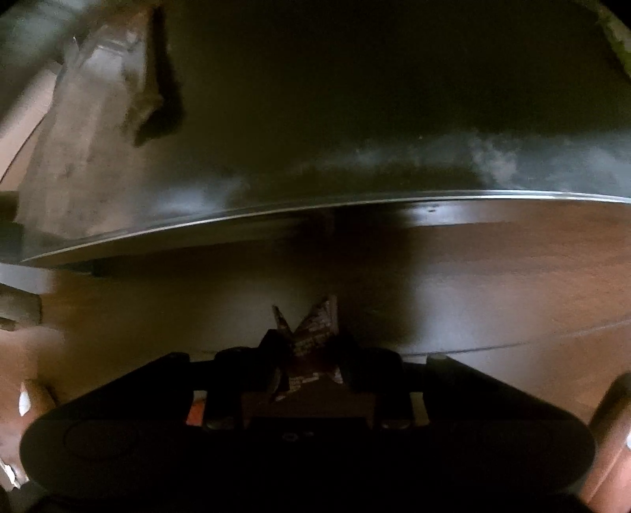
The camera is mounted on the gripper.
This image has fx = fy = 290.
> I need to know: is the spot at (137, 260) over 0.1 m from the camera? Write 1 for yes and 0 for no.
1
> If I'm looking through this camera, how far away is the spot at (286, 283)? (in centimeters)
20.4 cm from the camera.
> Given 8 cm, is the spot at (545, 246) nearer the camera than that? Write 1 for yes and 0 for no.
0
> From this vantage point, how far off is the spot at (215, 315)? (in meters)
It's about 0.217 m away.
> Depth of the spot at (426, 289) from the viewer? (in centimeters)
Around 17.9 cm.
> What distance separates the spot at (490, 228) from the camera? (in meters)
Its depth is about 0.173 m.
